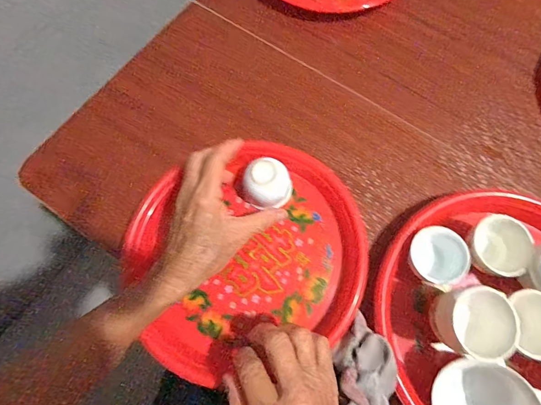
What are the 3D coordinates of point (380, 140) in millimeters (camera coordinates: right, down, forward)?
(138, -77, 417)

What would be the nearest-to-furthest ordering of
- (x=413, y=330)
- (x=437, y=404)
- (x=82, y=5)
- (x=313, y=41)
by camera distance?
(x=437, y=404), (x=413, y=330), (x=313, y=41), (x=82, y=5)

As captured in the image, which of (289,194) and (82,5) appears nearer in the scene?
(289,194)

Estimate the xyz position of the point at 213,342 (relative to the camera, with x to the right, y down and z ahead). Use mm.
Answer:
(-54, 138, 360)

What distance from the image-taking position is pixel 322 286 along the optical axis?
1.192 ft

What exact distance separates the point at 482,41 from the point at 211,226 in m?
0.431

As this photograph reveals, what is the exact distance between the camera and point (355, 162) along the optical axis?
41.1cm

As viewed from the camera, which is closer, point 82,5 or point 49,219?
point 49,219

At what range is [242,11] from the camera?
19.13 inches

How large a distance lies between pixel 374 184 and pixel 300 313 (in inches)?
6.59

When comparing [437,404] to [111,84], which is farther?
[111,84]

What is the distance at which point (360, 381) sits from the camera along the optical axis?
30.3 cm

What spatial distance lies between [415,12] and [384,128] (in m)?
0.192

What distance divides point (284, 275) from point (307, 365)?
0.105 meters

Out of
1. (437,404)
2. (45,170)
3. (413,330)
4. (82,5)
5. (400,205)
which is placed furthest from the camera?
(82,5)

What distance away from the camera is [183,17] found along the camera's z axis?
474 mm

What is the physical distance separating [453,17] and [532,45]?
111 mm

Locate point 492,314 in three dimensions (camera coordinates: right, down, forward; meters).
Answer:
(0.195, 0.099, 0.289)

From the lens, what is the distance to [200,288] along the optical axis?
37.1cm

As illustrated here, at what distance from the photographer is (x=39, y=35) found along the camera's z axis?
520 mm

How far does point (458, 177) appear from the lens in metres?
0.389

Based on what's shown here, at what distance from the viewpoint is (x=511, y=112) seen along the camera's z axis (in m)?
0.399

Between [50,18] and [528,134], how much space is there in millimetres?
663
